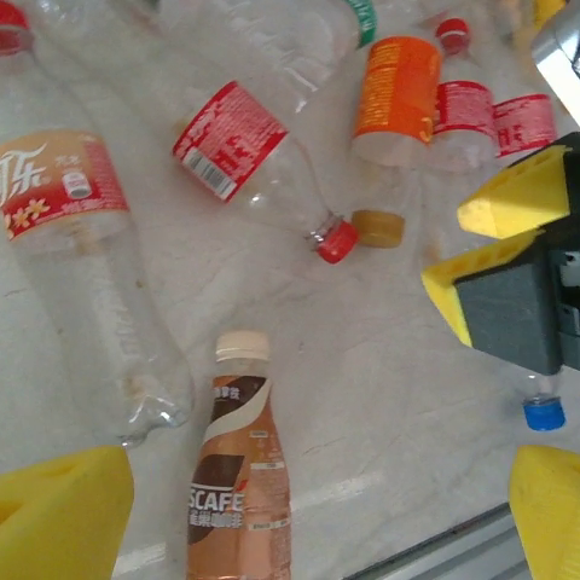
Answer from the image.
* **gripper lateral delta to the orange label seen at (402, 65):** 6.2 cm to the right
* **the red-white label seen at (228, 139) L/R:** left
* **delta to the brown Nescafe bottle (gripper frame):** 4.2 cm to the left, 13.7 cm down, 11.4 cm forward
* **camera depth of the red-white label seen at (228, 139):** 27.4 cm
